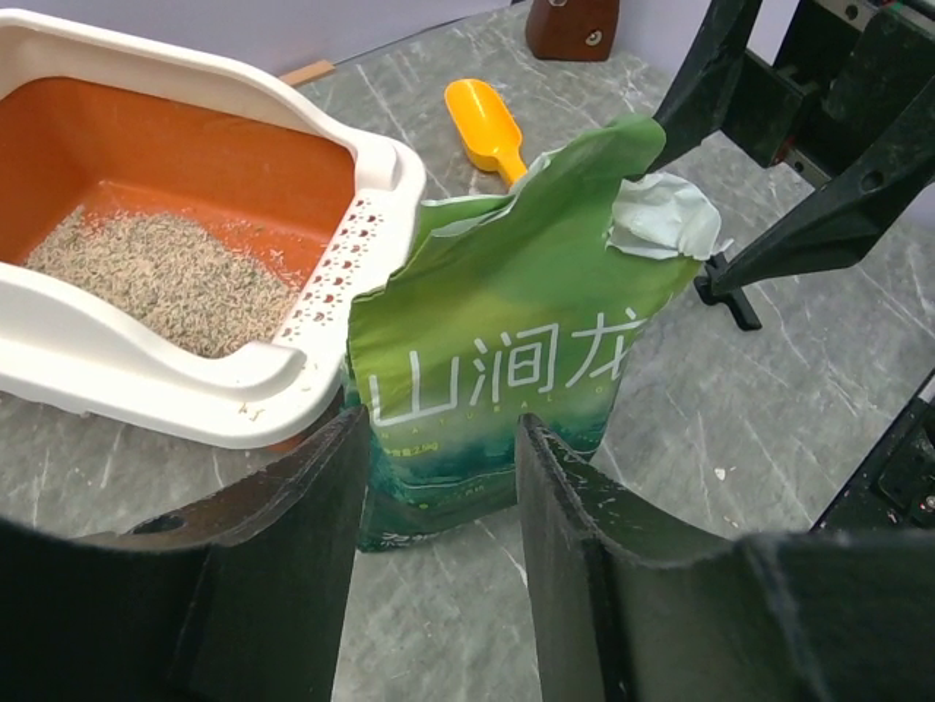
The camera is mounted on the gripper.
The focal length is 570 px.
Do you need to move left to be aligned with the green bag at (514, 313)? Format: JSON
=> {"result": false}
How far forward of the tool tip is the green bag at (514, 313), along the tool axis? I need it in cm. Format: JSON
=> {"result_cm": 9.6}
